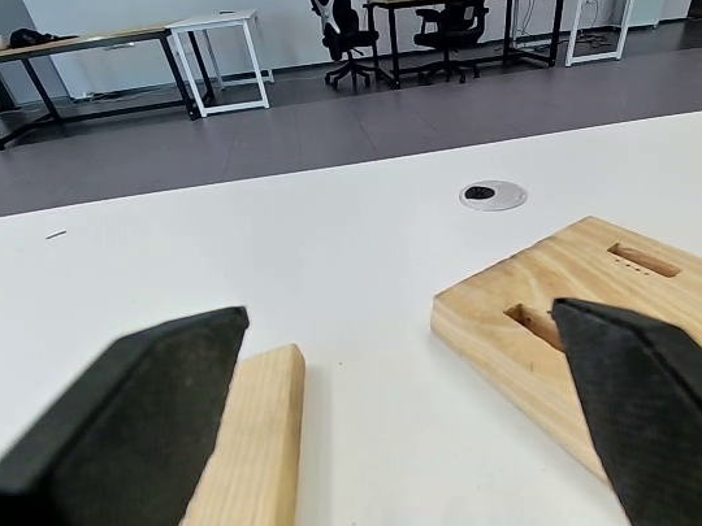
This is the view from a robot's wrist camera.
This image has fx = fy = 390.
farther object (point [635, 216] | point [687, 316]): Point [635, 216].
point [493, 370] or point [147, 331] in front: Point [147, 331].
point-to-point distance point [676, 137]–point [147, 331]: 22in.
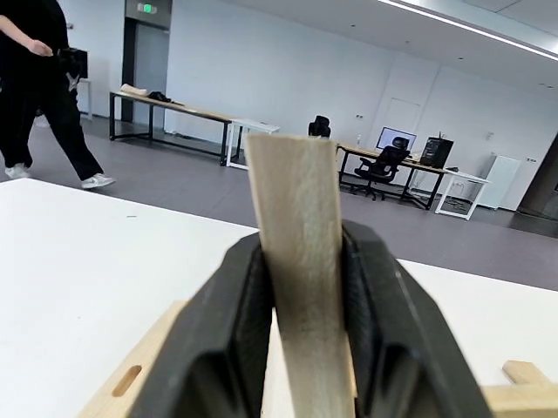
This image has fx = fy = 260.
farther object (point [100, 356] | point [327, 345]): Point [100, 356].
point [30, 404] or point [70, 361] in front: Point [30, 404].
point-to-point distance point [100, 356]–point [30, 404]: 2in.
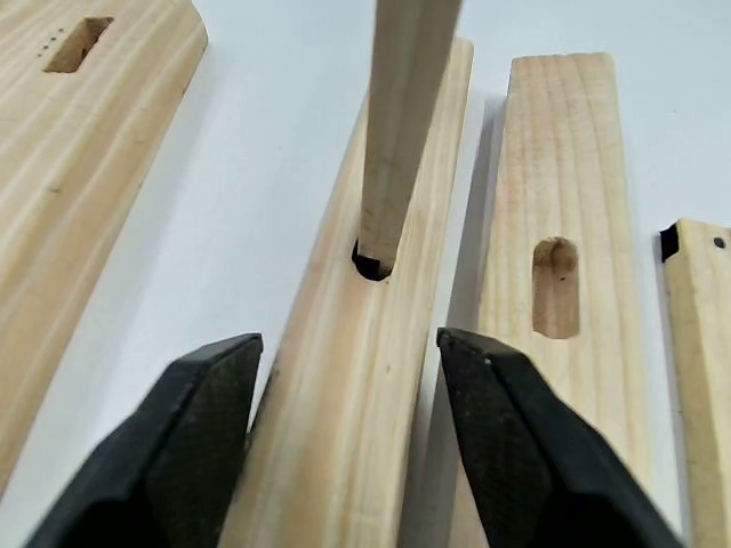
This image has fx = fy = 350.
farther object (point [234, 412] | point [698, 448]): Point [698, 448].
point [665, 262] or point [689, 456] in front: Point [689, 456].
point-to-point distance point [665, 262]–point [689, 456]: 3in.
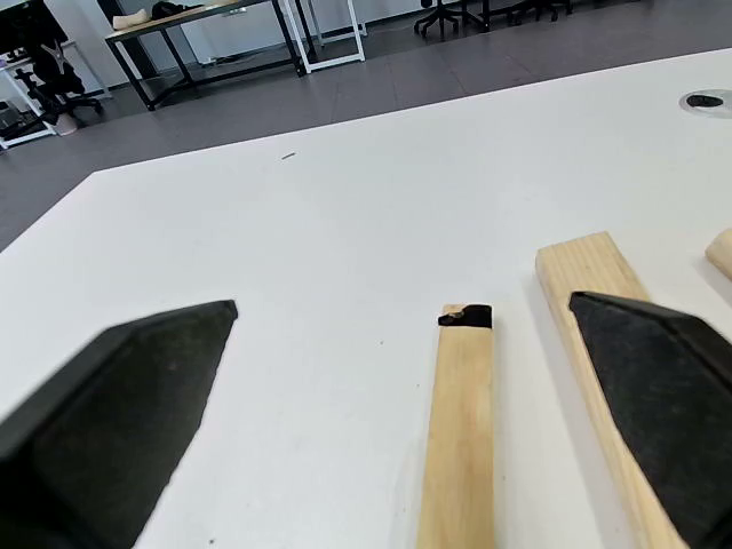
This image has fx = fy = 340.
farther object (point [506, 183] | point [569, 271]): Point [506, 183].
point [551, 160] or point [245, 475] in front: Point [245, 475].
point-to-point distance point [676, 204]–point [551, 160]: 4in.
